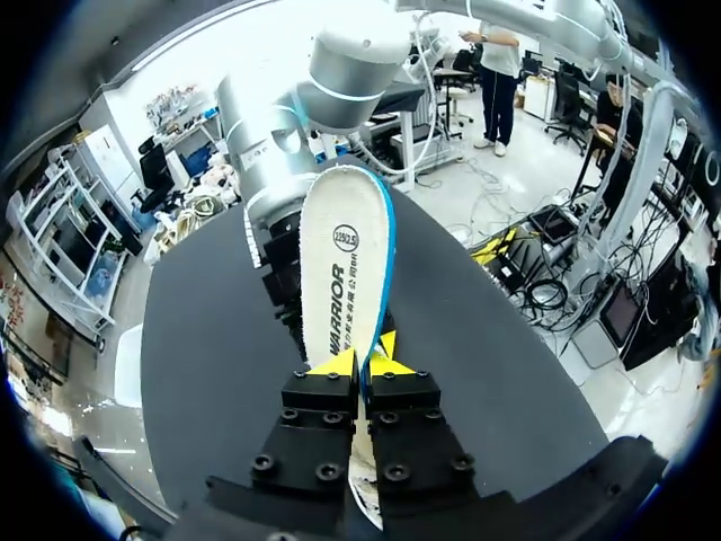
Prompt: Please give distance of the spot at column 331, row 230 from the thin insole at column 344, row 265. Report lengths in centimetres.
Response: 1.9 cm.

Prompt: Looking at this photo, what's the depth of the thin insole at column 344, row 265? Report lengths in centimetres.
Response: 11.6 cm.

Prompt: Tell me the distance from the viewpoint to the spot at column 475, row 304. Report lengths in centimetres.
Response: 29.5 cm.

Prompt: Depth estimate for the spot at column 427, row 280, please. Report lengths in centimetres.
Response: 33.3 cm.

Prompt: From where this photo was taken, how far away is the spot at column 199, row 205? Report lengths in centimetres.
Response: 100.5 cm.

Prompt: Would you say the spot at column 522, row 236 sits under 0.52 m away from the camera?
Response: No.

